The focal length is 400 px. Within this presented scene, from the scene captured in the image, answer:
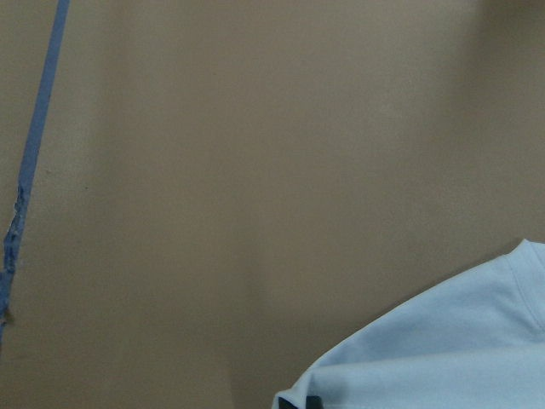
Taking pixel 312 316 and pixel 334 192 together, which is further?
pixel 334 192

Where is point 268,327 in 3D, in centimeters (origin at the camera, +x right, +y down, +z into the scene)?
(-0.2, 6.7, 22.0)

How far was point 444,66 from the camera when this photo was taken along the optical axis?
0.29 m

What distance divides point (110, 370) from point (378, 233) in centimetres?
17.0

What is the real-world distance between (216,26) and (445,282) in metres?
0.25

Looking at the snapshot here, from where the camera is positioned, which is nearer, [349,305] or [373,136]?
[349,305]

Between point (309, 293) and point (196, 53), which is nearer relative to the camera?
point (309, 293)

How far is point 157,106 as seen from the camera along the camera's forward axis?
0.28 meters

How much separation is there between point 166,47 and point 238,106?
7.8 cm

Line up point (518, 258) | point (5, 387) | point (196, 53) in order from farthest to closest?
1. point (196, 53)
2. point (518, 258)
3. point (5, 387)

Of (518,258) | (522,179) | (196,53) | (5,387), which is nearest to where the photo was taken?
(5,387)

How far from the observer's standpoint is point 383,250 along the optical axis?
238mm

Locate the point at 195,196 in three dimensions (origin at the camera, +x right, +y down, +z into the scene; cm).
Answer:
(-4.9, -0.7, 25.1)

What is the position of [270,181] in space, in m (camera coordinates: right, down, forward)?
(-0.002, -0.017, 0.256)

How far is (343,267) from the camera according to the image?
234 millimetres

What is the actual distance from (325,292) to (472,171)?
0.416 feet

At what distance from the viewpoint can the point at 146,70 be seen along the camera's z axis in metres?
0.29

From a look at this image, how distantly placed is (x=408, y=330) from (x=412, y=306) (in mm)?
13

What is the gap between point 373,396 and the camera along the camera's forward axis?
0.19 meters

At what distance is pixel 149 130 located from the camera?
270 millimetres

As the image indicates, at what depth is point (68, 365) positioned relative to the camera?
21.2 cm

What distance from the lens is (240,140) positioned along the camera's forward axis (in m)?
0.27
